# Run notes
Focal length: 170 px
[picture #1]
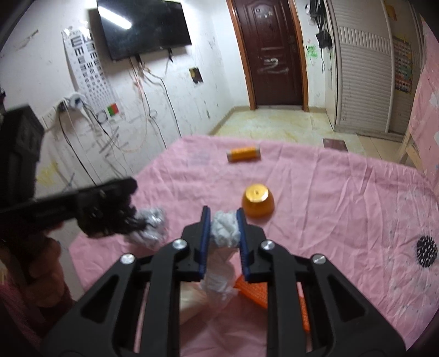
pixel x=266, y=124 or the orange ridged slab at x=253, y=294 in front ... the orange ridged slab at x=253, y=294
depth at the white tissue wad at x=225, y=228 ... 95 millimeters
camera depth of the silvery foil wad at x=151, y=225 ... 189 millimeters
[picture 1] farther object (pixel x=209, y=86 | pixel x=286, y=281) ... pixel x=209, y=86
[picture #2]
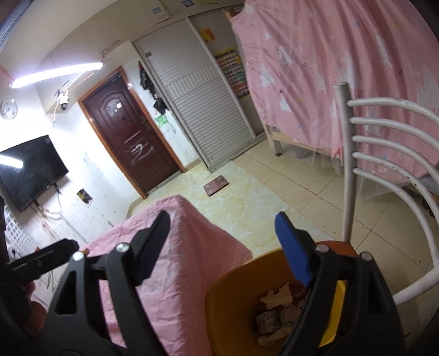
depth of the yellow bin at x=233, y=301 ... 275 millimeters
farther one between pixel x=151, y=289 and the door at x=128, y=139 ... the door at x=128, y=139
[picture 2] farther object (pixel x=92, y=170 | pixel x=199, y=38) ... pixel x=92, y=170
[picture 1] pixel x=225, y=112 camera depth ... 2345 millimeters
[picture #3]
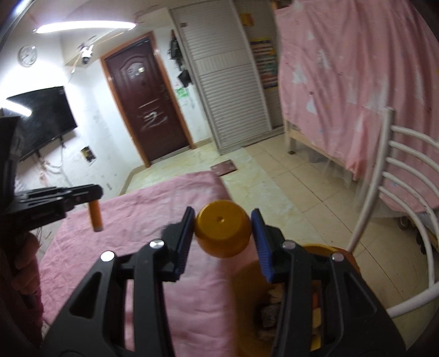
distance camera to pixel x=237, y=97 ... 1896 millimeters
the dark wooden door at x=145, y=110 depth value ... 2341 millimeters
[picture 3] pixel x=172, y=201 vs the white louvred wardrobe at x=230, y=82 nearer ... pixel x=172, y=201
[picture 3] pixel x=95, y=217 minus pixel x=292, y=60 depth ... -952 millimeters
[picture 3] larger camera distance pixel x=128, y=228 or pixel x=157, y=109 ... pixel x=157, y=109
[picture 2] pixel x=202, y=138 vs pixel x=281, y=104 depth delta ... 851 millimeters
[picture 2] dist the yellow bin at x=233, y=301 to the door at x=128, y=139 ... 2730 millimeters
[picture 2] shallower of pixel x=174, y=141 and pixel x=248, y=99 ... pixel x=248, y=99
